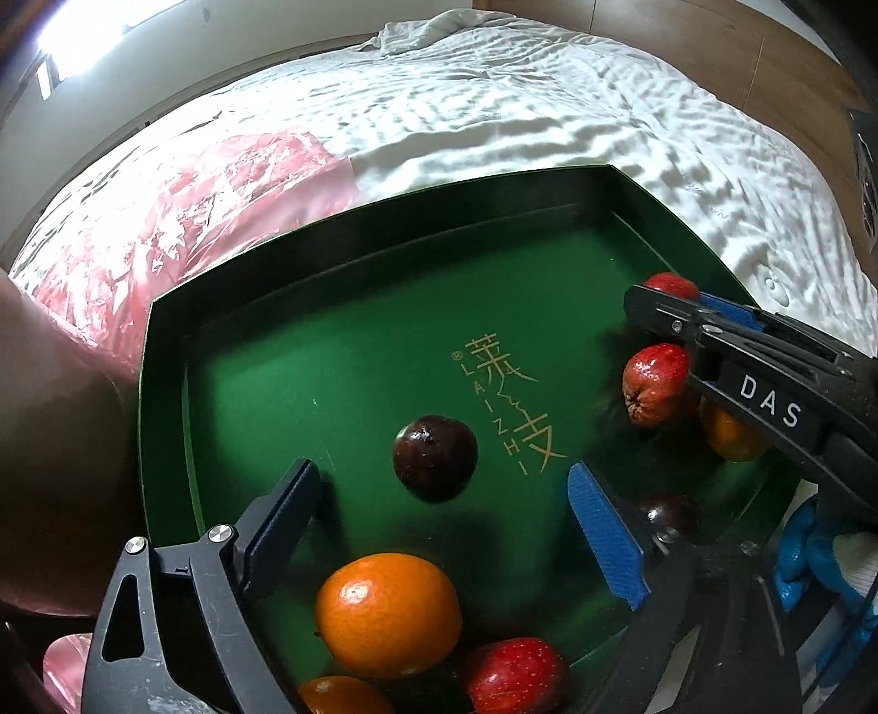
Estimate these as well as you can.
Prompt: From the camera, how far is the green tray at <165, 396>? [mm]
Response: 118

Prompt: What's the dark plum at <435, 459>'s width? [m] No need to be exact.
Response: 0.03

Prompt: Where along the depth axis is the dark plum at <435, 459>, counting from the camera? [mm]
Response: 100

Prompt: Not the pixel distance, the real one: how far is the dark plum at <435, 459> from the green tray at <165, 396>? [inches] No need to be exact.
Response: 5

